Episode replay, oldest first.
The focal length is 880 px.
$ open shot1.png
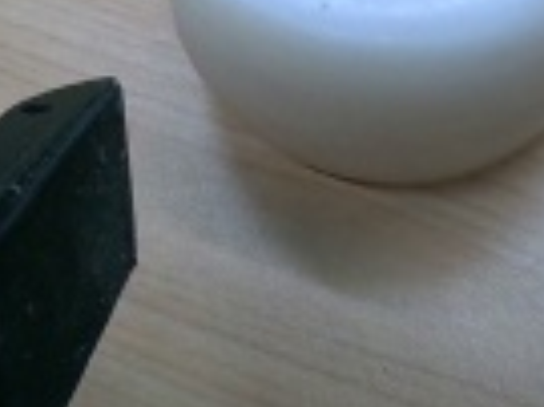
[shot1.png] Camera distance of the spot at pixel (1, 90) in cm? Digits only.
14.7

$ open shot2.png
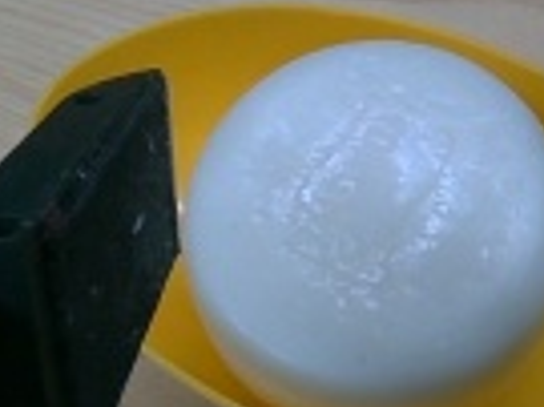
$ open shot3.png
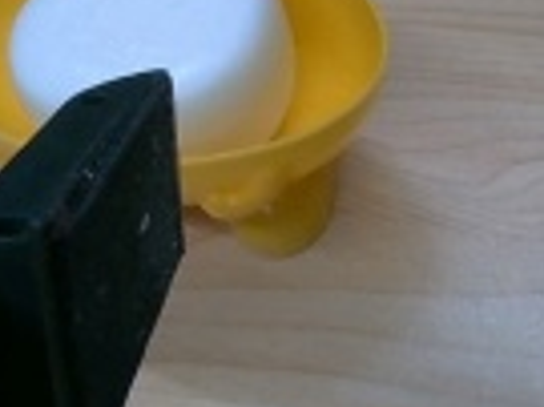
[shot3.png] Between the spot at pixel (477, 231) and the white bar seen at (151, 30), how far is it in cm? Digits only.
9.6

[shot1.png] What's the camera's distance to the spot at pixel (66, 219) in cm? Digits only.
8.1

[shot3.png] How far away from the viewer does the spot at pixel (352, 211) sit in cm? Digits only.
23.7

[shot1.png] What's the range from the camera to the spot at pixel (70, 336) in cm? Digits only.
8.2

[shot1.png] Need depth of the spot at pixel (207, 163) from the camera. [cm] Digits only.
13.6

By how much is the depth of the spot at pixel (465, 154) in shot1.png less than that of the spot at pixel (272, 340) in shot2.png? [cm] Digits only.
2.1

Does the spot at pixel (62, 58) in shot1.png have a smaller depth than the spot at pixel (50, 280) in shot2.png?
No.

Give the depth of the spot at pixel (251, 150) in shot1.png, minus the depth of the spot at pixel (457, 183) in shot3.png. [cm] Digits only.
-9.7

